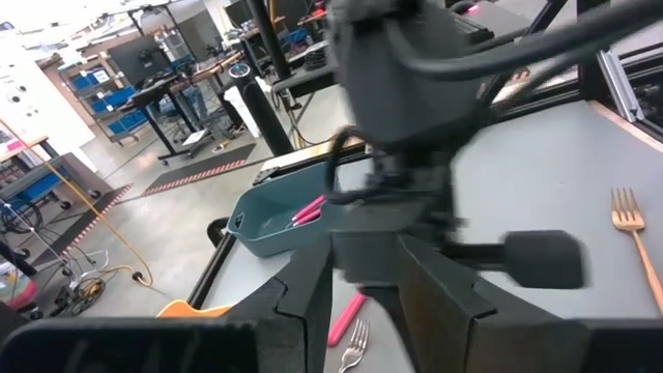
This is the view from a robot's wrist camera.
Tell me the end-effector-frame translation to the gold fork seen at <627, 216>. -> right by 32.6 centimeters / down by 10.3 centimeters / forward by 25.3 centimeters
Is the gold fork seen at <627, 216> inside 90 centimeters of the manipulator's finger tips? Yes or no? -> yes
